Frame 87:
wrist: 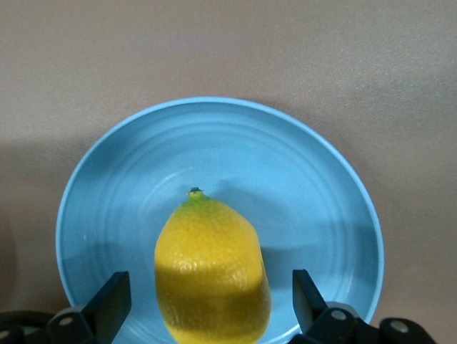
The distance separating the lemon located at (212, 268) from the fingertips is 39mm.
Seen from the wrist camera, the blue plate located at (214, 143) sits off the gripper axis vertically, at 77mm up.
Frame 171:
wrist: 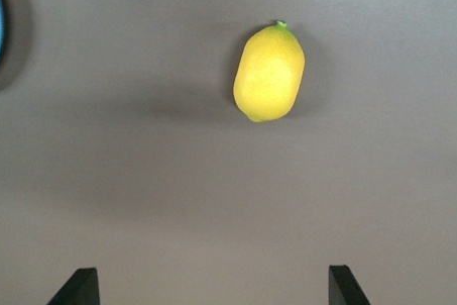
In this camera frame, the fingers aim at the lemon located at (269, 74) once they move up.
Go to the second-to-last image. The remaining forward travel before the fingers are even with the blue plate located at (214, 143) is 12mm.
